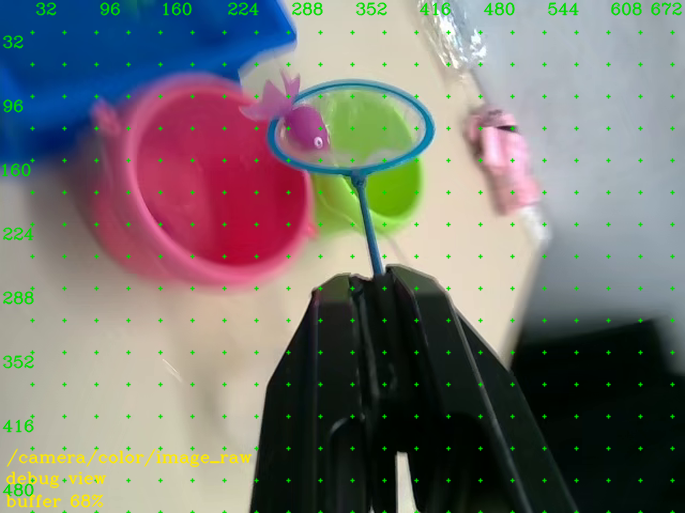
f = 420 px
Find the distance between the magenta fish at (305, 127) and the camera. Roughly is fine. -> ~8 inches
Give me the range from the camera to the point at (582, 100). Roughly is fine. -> ~27 inches
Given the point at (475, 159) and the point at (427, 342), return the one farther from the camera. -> the point at (475, 159)
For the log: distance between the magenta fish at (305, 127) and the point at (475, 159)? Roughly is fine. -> ~21 inches
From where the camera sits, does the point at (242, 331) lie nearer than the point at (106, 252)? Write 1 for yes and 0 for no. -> 0
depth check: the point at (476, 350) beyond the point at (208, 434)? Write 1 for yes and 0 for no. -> 0
